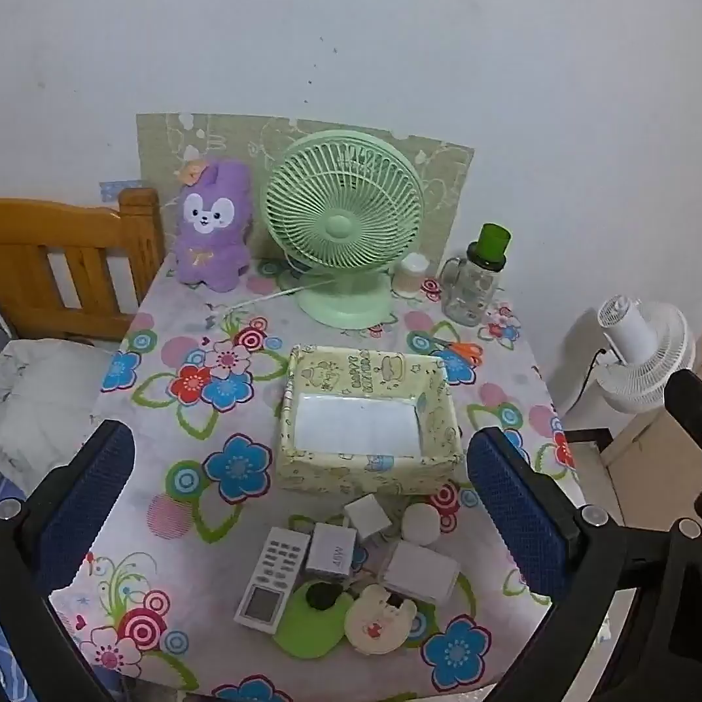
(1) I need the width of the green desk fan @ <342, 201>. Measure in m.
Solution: About 0.209 meters, judging by the image.
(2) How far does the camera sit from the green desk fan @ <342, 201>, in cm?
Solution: Estimated at 47.6 centimeters.
